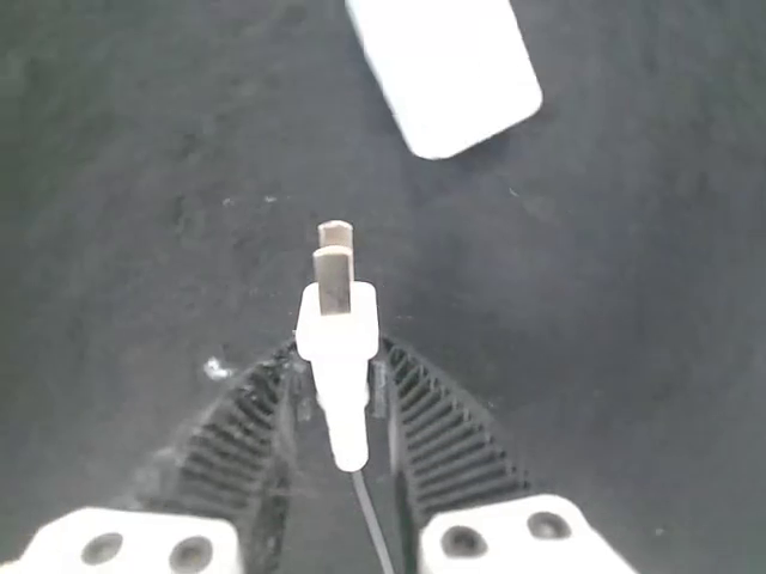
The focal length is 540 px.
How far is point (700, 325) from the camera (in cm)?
16.8
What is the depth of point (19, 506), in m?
0.15
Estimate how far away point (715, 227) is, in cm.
16.1
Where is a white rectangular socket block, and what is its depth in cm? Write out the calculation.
Pixel: (450, 65)
Opposite edges: (379, 85), (519, 31)
Span in the image = √((519 - 379)² + (85 - 31)²) = 150 px
True span ≈ 3.4 cm
Depth = focal length × true span / span in the image = 540 × 3.4 / 150 = 12.2 cm
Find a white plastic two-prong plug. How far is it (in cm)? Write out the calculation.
Pixel: (336, 331)
Opposite edges: (297, 346), (377, 346)
Span in the image = 377 - 297 = 80 px
True span ≈ 1.7 cm
Depth = focal length × true span / span in the image = 540 × 1.7 / 80 = 11.5 cm
